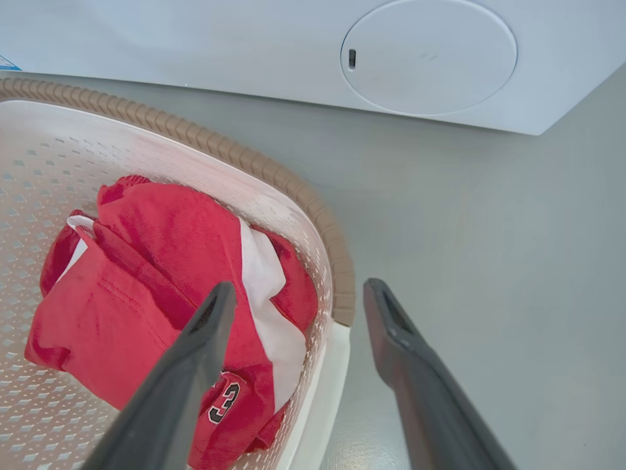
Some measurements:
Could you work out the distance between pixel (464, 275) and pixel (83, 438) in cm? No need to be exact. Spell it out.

Thirty-two centimetres

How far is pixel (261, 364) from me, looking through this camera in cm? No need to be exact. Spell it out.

Twenty-three centimetres

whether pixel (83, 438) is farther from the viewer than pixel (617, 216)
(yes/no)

No

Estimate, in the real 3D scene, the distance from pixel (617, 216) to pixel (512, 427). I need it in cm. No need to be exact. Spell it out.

Eighteen centimetres

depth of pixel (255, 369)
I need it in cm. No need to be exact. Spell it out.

Twenty-three centimetres

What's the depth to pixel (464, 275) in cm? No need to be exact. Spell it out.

Twenty-six centimetres

